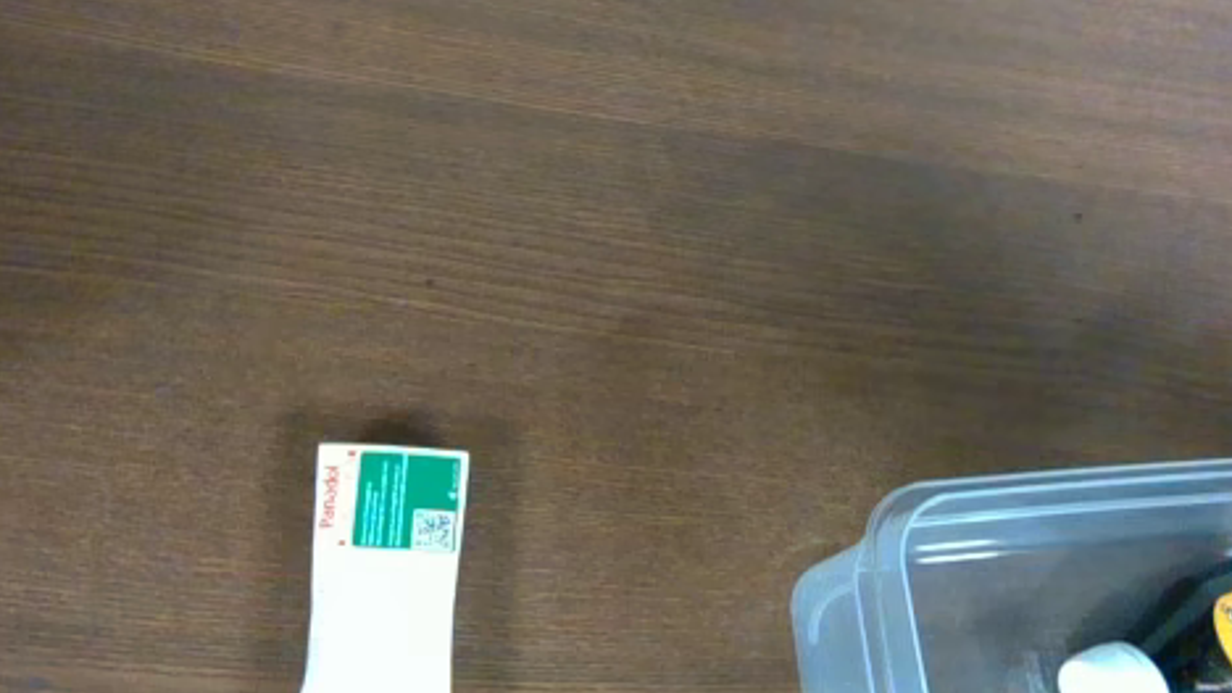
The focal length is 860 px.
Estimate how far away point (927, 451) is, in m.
0.35
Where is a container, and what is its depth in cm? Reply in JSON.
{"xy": [1006, 570], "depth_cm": 33.7}
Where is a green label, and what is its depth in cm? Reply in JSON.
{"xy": [409, 483], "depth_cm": 28.7}
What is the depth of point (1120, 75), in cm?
42.2
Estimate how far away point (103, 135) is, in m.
0.34
